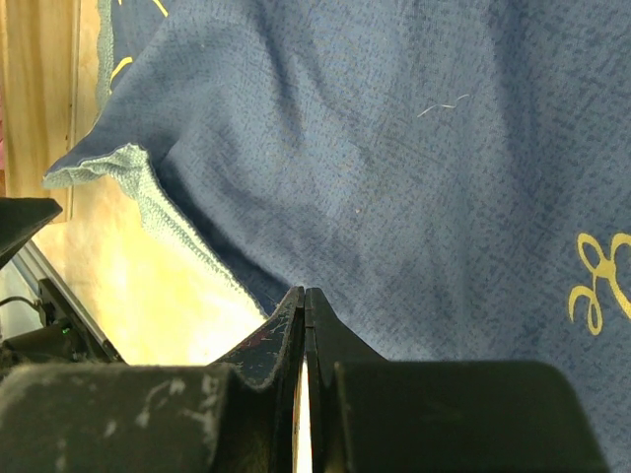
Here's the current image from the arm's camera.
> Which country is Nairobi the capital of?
Kenya
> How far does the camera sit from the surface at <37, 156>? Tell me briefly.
35.1 cm, roughly.
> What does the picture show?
It shows a robot gripper's view of a large, slightly rumpled piece of fabric on a light wooden surface.
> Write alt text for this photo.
A patterned cloth lies spread over a pale wooden surface, seen past dark gripper fingers.
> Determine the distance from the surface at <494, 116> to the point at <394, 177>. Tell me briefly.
My estimate is 4.3 cm.
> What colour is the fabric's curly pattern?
The curly pattern is yellow.
